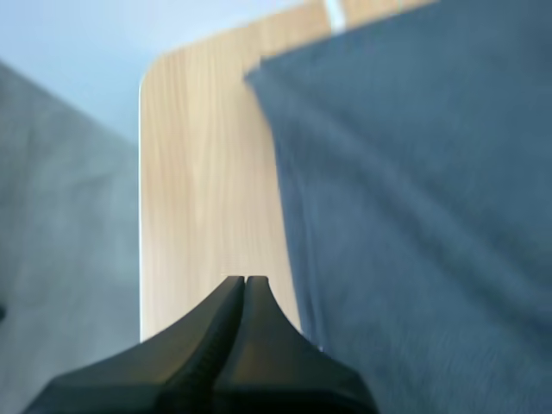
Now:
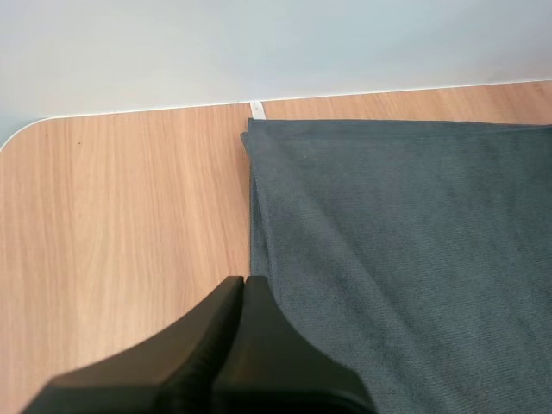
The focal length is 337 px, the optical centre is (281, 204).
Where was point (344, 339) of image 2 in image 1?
[423, 188]
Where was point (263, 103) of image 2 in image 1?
out of view
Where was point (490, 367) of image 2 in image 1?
out of view
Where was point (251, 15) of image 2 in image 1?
out of view
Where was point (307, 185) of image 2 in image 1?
[379, 52]
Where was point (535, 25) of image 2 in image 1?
out of view
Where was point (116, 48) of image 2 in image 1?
out of view
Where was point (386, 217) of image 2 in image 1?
[474, 66]
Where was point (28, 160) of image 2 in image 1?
[155, 81]
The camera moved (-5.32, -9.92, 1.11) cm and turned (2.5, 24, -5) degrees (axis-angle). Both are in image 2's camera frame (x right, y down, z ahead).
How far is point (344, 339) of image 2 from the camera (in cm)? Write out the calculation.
Match in image 1: (423, 188)
Lens distortion: small
Corrected for the turn = (423, 188) rotated by (-2.5, -24, 5) degrees = (274, 209)
Disparity in y = 209 - 339 = -130 px
Pixels from centre = 209 - 204 = 5 px
Depth = (focal length × move down - pixels from centre × move ahead) / disparity = (337 × (-9.92) - 5 × 1.11) / (-130) = (-3343.04 - 5.55) / (-130) = -3348.59 / (-130) = 25.8 cm
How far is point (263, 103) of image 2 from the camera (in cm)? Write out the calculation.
Match in image 1: out of view, so can't triangulate
Estimated depth ≈ 32.0 cm
